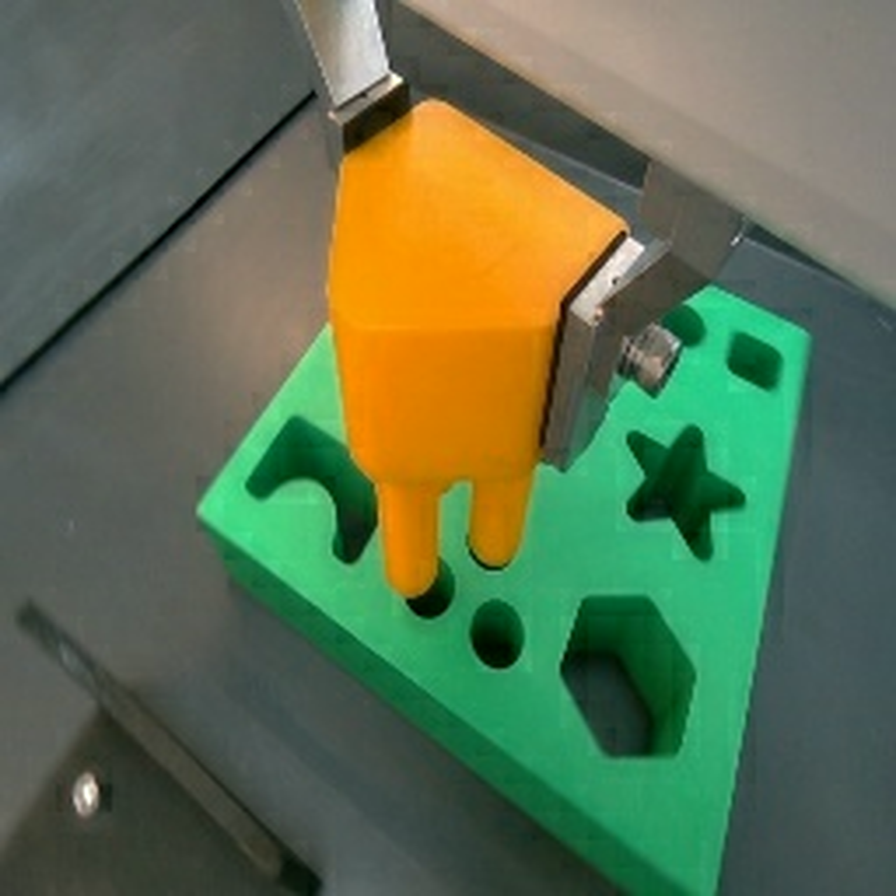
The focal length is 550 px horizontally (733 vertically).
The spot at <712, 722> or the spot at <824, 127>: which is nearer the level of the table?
It's the spot at <712, 722>.

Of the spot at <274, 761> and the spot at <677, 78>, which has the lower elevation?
The spot at <274, 761> is lower.

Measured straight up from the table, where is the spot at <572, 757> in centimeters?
Its height is 5.0 cm.

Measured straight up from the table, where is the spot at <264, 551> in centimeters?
It's 4.9 cm up.

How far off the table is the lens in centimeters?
It's 26.2 cm up.

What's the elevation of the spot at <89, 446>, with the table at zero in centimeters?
It's 0.0 cm up.

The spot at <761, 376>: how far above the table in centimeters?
Its height is 3.4 cm.

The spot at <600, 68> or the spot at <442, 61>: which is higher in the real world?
The spot at <600, 68> is higher.

